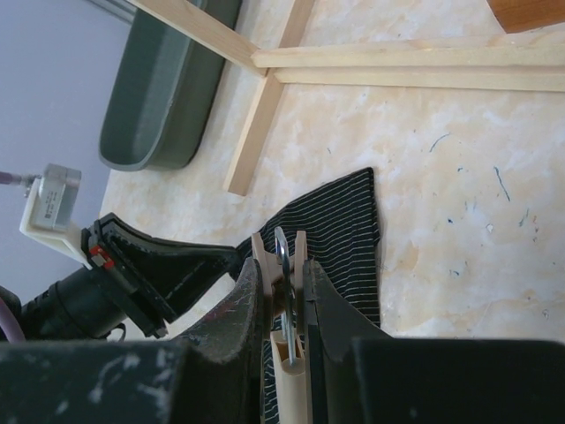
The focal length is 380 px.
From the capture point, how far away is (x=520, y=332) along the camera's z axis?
20.3cm

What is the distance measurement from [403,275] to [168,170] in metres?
0.42

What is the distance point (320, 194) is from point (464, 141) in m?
0.13

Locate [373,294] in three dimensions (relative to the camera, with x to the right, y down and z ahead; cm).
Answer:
(6.7, 6.0, 27.5)

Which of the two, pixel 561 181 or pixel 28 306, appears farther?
pixel 28 306

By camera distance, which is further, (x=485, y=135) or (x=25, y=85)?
(x=25, y=85)

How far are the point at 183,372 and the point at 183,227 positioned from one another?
0.49 meters

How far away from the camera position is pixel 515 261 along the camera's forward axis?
0.21 metres

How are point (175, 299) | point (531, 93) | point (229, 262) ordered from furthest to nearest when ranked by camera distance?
point (229, 262)
point (175, 299)
point (531, 93)

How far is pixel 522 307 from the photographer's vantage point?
0.673ft

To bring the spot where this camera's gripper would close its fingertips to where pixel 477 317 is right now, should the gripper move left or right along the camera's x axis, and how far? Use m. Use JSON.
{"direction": "right", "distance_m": 0.113}

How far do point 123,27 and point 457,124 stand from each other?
79.7cm

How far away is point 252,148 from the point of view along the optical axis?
41.0cm

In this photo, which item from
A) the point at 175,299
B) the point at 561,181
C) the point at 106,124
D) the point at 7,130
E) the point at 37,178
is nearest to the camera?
the point at 561,181

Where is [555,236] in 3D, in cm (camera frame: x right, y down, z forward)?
(15.0, 1.3, 20.0)

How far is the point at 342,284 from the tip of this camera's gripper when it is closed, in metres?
0.16

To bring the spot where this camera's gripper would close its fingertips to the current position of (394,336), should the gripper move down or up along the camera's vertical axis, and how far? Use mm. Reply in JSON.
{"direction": "down", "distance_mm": 64}

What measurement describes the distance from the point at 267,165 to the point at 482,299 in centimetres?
24.9

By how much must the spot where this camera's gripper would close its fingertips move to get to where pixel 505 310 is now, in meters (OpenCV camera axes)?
(0.124, 0.035, 0.062)

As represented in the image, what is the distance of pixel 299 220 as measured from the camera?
0.35 metres

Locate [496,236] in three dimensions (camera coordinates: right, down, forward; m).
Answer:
(0.130, 0.015, 0.223)

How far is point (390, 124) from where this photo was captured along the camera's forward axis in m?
0.30

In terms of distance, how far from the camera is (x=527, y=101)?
226mm

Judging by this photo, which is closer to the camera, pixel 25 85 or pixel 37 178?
pixel 37 178

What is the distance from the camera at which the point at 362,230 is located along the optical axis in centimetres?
29.3

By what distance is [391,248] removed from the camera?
27.4 centimetres

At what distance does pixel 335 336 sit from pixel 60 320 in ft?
0.94
